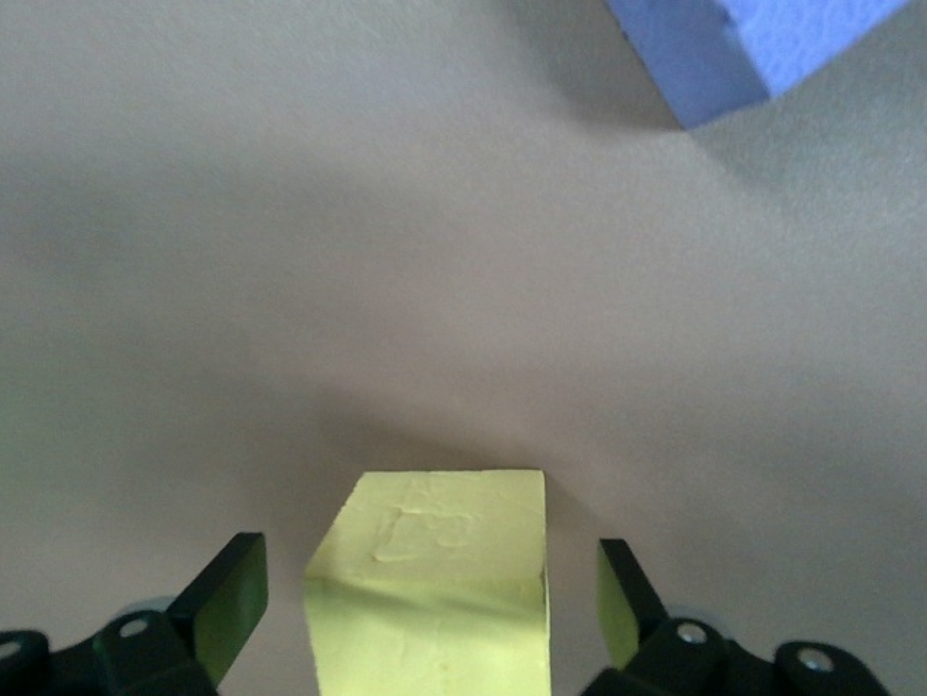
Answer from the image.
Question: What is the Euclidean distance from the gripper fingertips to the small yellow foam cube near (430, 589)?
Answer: 3.5 cm.

